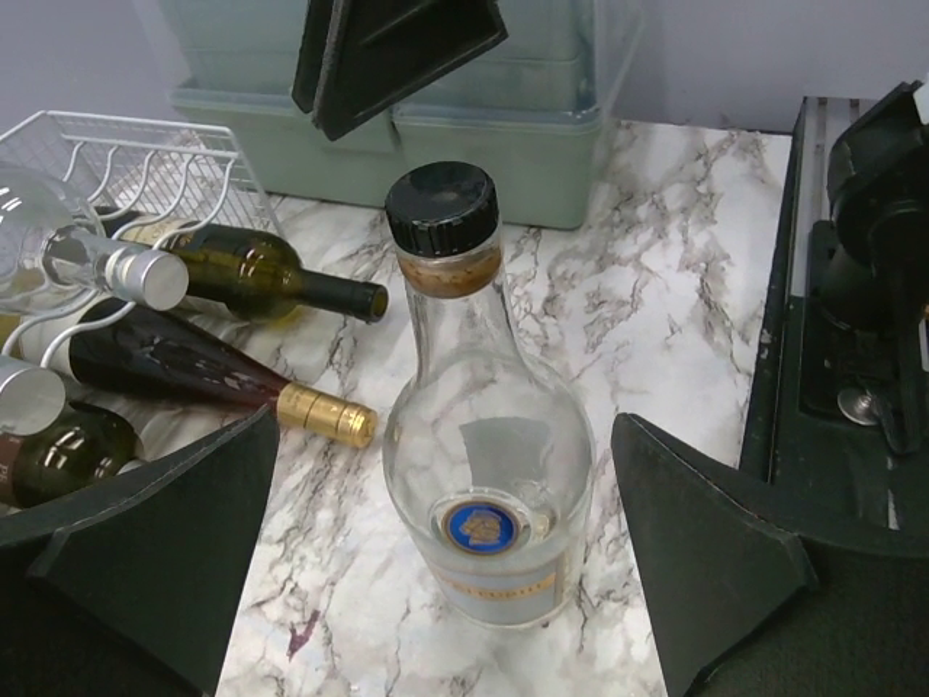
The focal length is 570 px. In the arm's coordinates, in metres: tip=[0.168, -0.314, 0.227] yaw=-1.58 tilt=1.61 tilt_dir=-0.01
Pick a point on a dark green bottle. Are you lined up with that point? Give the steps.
Dark green bottle: at (84, 449)
Spot straight below the gripper: (482, 556)
Offset right in the picture ~ -0.251 m
Offset up in the picture ~ 0.104 m
Picture right, in the arm's axes = (cos(yaw), sin(yaw)) = (cos(-1.58), sin(-1.58)) = (-0.009, -1.000)
Picture up, in the arm's axes = (-sin(yaw), cos(yaw)) = (1.000, -0.009)
Move = offset right * picture right + offset up * picture up = -0.251 * (-0.009, -1.000) + 0.104 * (1.000, -0.009) = (0.106, 0.250) m
Target = tip + move = (0.168, -0.314) + (0.106, 0.250) = (0.274, -0.064) m
Length of the move = sqrt(0.106**2 + 0.250**2) = 0.272 m
Lined up (within 0.02 m)? 0.272 >= 0.02, so no
